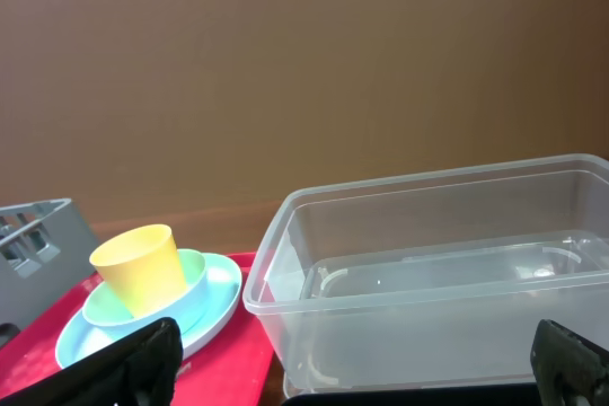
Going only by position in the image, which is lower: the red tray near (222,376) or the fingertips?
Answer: The red tray near (222,376)
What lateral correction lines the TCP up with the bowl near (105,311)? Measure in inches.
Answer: 9.7 inches left
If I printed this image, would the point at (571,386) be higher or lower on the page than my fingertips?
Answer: Lower
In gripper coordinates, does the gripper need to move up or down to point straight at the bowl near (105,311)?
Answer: Down
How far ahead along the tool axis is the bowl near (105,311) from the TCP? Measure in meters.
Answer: About 0.203 meters
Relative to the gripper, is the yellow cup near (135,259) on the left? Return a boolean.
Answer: True
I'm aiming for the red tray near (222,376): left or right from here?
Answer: Left
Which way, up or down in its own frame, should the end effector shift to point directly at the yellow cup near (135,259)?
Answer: Down
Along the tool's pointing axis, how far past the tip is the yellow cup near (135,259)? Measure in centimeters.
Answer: About 20.9 centimeters
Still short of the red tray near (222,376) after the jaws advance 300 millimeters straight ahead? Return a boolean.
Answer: False
